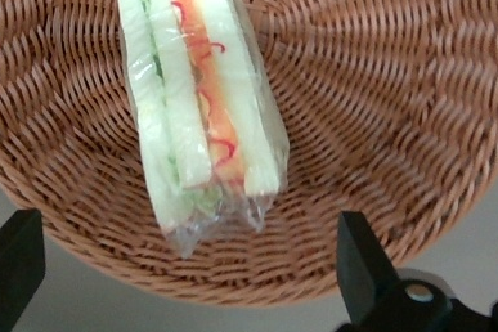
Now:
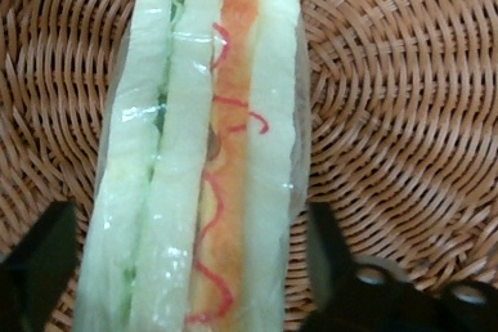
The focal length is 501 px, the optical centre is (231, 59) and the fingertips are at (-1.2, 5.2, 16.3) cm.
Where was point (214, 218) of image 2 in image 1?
[210, 110]
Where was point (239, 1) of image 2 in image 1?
out of view
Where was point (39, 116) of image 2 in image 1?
[93, 126]
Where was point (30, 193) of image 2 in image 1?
[109, 182]
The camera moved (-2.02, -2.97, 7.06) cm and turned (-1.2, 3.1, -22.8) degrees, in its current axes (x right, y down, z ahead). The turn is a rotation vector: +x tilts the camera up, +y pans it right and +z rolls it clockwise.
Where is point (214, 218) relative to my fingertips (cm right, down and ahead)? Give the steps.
In image 1: (210, 110)
Lens distortion: small
With the camera's turn undone = (210, 110) rotated by (1.2, -3.1, 22.8) degrees = (167, 82)
Shift in y = 82 - 218 = -136 px
Pixels from centre = 82 - 59 = 23 px
Depth = (focal length * move down - pixels from centre * move ahead) / shift = (501 * (-2.97) - 23 * 7.06) / (-136) = (-1487.97 - 162.38) / (-136) = -1650.35 / (-136) = 12.1 cm
Right of the camera = (x - centre x) * depth / focal length = (214 - 231) * 12.1 / 501 = -0.4 cm
Down from the camera = (y - centre y) * depth / focal length = (218 - 59) * 12.1 / 501 = 3.8 cm
Offset = (right, down, depth) - fingertips = (-0.4, 3.8, 12.1) - (-1.2, 5.2, 16.3) = (0.8, -1.4, -4.2) cm
Is that point where the fingertips would close? no
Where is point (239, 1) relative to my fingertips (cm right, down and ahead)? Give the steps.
In image 1: out of view, so can't triangulate
Estimated depth: about 14.8 cm
Right of the camera = (x - centre x) * depth / focal length = (239 - 231) * 14.8 / 501 = 0.2 cm
Down from the camera = (y - centre y) * depth / focal length = (1 - 59) * 14.8 / 501 = -1.7 cm
Offset = (right, down, depth) - fingertips = (0.2, -1.7, 14.8) - (-1.2, 5.2, 16.3) = (1.4, -6.9, -1.5) cm
Is that point where the fingertips would close? no
